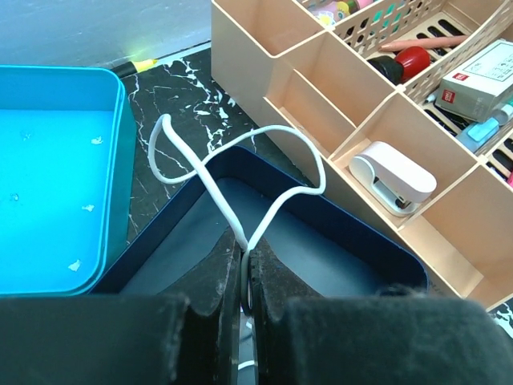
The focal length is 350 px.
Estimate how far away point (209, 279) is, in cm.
9.1
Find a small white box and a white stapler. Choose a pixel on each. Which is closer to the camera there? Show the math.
Small white box: pixel (490, 72), depth ≈ 34.8 cm
White stapler: pixel (392, 172), depth ≈ 26.8 cm
Compare the depths: 26.8 < 34.8
Closer to the camera: white stapler
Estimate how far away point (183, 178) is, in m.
0.277
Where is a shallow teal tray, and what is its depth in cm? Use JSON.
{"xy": [13, 184], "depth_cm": 29.4}
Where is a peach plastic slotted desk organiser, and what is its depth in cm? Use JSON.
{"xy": [478, 241], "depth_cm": 28.6}
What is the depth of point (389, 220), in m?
0.288
